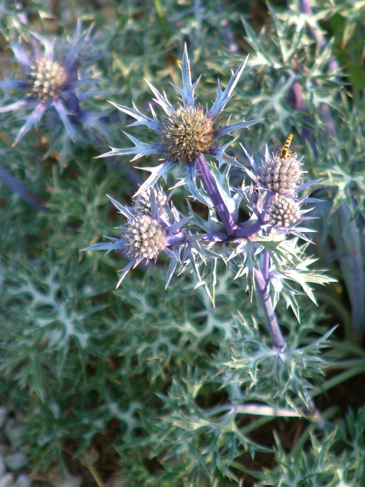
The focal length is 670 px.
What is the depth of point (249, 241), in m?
0.231
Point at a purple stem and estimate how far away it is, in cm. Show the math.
Location: (269, 310)
Edge pixels: (255, 269), (281, 348)
Apparent size = √((281 - 255)² + (348 - 269)²) = 83 px
Physical size ≈ 3.2 cm
Depth = focal length · physical size / apparent size = 670 · 3.2 / 83 = 25.8 cm
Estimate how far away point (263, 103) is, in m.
0.319
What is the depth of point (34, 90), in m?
0.295
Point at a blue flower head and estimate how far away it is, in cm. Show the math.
Location: (182, 129)
Edge pixels: (101, 157), (245, 63)
Apparent size = √((245 - 101)² + (157 - 63)²) = 172 px
Physical size ≈ 5.4 cm
Depth = focal length · physical size / apparent size = 670 · 5.4 / 172 = 21.0 cm
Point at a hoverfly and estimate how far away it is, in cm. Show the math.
Location: (286, 146)
Edge pixels: (271, 139), (303, 148)
Apparent size = √((303 - 271)² + (148 - 139)²) = 33 px
Physical size ≈ 1.1 cm
Depth = focal length · physical size / apparent size = 670 · 1.1 / 33 = 22.3 cm
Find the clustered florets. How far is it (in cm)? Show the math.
Location: (187, 133)
Edge pixels: (174, 161), (199, 106)
Apparent size = √((199 - 174)² + (161 - 106)²) = 60 px
Physical size ≈ 1.9 cm
Depth = focal length · physical size / apparent size = 670 · 1.9 / 60 = 21.2 cm
